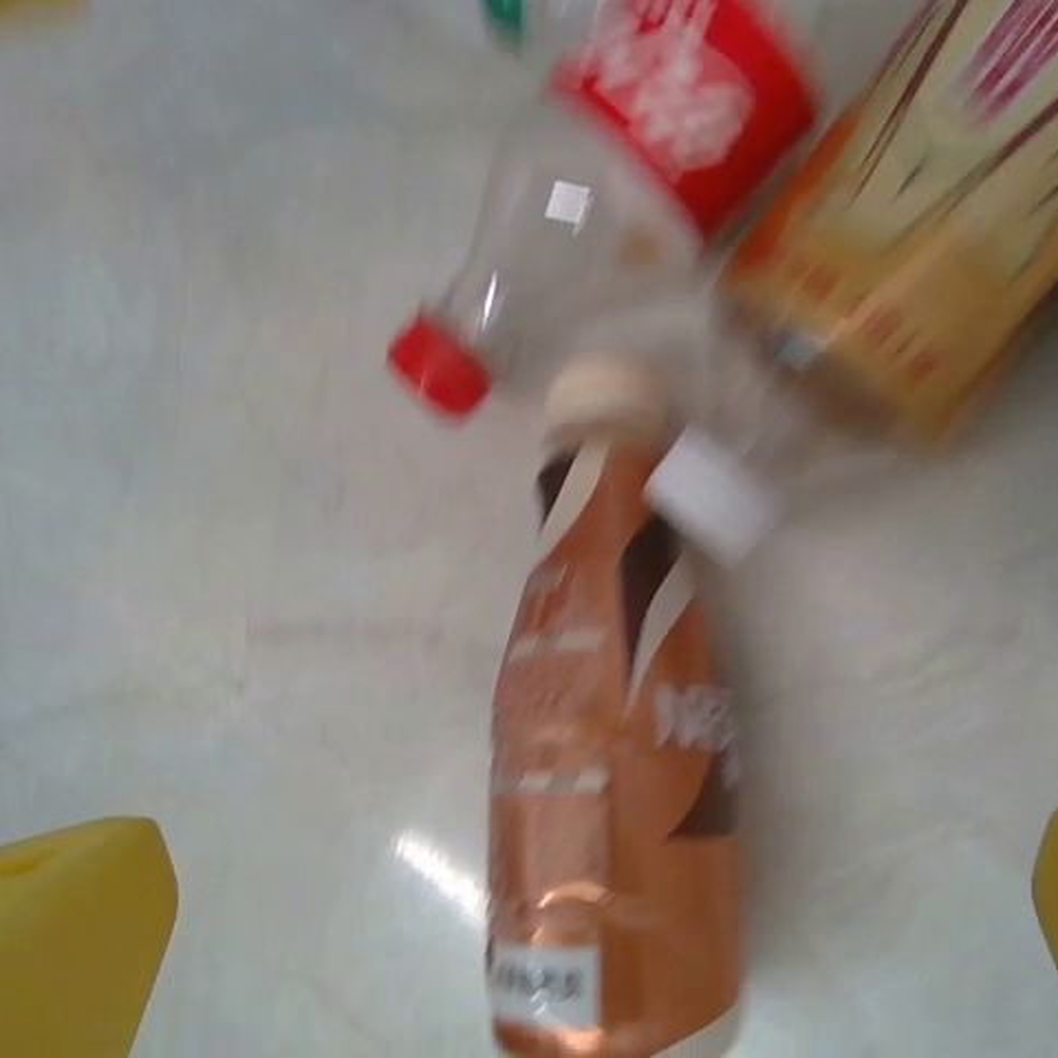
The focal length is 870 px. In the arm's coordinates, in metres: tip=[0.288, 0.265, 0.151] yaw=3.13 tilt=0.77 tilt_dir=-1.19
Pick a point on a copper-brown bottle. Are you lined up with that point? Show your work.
Copper-brown bottle: at (611, 818)
Going straight down, the gripper lands at: (788, 792)
Offset right in the picture: about -0.027 m
Offset up in the picture: about -0.002 m
Picture right, in the arm's axes = (cos(yaw), sin(yaw)) = (cos(3.13), sin(3.13)) = (-1.000, 0.012)
Picture up, in the arm's axes = (-sin(yaw), cos(yaw)) = (-0.012, -1.000)
Move = offset right * picture right + offset up * picture up = -0.027 * (-1.000, 0.012) + (-0.002) * (-0.012, -1.000) = (0.027, 0.002) m
Target = tip + move = (0.288, 0.265) + (0.027, 0.002) = (0.315, 0.267) m
Distance to move = sqrt(0.027^2 + 0.002^2) = 0.027 m
Lined up (within 0.02 m)? 0.027 >= 0.02, so no
